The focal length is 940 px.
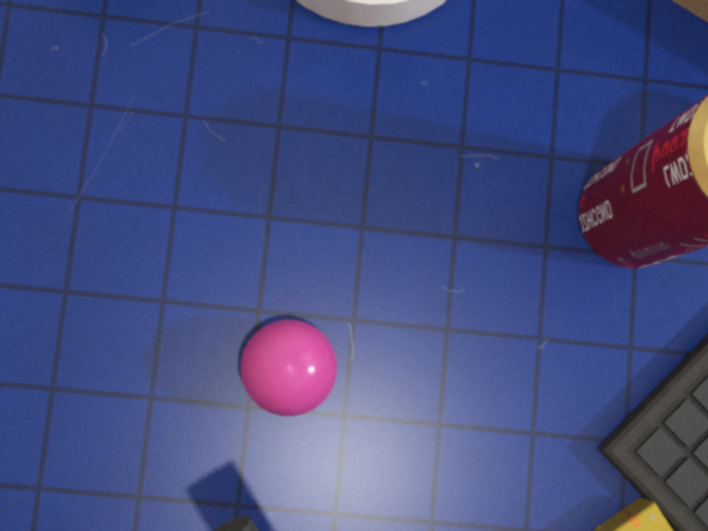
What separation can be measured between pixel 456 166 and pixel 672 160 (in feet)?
0.436

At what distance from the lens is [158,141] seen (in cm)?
45.0

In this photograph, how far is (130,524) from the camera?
16.78 inches

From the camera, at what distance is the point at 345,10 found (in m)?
0.443

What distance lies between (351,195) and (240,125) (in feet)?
0.207

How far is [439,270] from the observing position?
0.451 meters

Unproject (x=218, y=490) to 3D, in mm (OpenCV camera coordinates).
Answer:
(-62, 103, 431)

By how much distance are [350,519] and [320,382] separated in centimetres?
7.4

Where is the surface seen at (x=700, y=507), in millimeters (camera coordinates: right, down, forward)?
(158, 110, 428)

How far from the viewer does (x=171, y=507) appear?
428 millimetres

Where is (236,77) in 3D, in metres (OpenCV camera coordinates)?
(-0.057, -0.091, 0.456)

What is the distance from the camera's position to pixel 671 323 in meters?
0.456

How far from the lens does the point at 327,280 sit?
0.447 meters

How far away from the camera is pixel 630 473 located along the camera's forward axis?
17.00 inches

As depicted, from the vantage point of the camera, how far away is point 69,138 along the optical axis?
447mm
